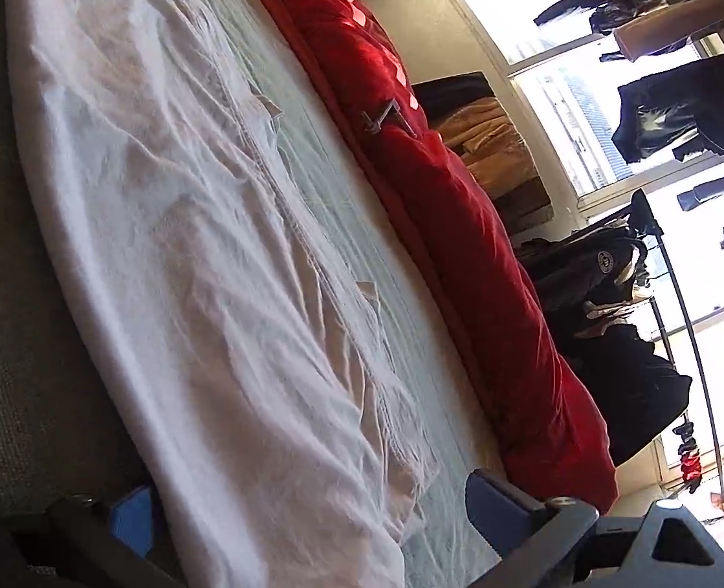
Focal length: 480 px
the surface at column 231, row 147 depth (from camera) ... 279 mm
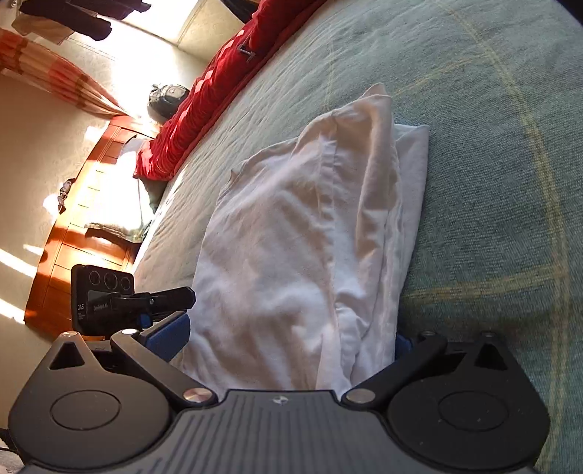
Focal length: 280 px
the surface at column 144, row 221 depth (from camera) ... 1314 mm
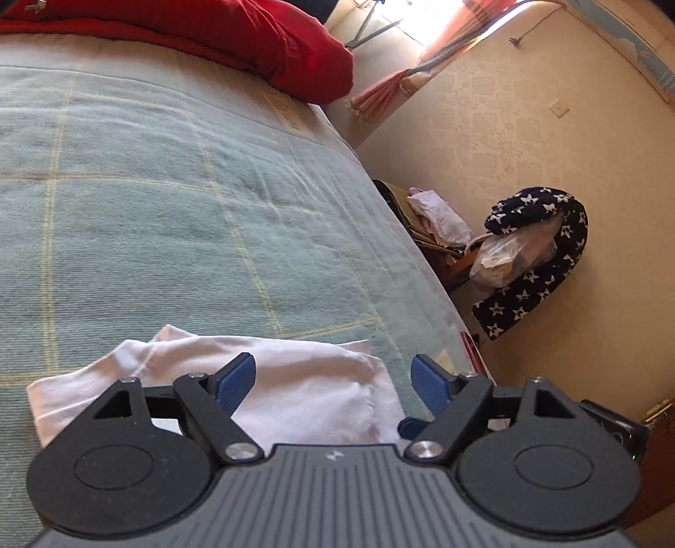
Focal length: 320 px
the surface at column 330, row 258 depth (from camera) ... 348 mm
